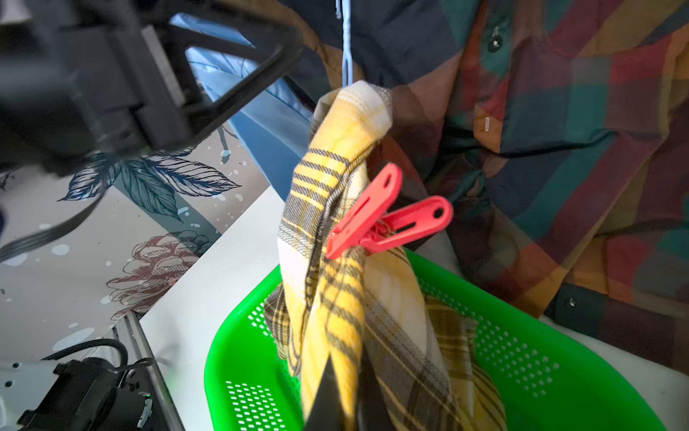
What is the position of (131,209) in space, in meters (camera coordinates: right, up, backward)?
(-0.528, 0.008, -0.594)

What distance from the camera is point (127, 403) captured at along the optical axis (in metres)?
0.38

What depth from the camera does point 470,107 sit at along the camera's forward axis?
275 millimetres

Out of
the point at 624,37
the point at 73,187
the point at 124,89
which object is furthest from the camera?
the point at 73,187

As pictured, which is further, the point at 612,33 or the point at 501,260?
the point at 501,260

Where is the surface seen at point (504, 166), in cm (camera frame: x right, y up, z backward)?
(22.1, 6.0, -33.8)

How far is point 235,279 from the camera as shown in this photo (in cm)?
54.2

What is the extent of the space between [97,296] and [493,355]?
80.5 centimetres

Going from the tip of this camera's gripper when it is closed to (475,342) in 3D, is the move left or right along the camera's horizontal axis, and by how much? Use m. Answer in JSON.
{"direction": "right", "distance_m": 0.132}

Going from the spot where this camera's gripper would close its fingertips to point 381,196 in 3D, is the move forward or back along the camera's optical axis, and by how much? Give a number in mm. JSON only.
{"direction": "back", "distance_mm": 21}

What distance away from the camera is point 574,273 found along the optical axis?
11.03 inches

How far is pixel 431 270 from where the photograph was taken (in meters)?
0.27

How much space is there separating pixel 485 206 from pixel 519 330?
0.610 ft

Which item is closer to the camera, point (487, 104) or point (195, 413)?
point (487, 104)

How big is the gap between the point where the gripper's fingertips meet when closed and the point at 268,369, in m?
0.33

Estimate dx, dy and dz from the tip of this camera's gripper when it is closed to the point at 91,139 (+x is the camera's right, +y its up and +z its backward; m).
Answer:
(-0.125, 0.084, -0.023)

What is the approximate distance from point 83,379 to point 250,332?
223mm

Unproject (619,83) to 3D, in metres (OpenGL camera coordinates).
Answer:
(0.251, 0.110, -0.221)

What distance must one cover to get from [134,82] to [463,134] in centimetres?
32.9

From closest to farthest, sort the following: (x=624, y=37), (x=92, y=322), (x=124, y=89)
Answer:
(x=124, y=89) < (x=624, y=37) < (x=92, y=322)

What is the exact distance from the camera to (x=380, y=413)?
6.1 cm

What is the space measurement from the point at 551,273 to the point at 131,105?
0.35 metres

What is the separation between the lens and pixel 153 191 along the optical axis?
62.0 cm

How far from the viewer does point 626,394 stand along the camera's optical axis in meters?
0.16

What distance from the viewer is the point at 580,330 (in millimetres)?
256

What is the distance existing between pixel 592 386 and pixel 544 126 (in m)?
0.22
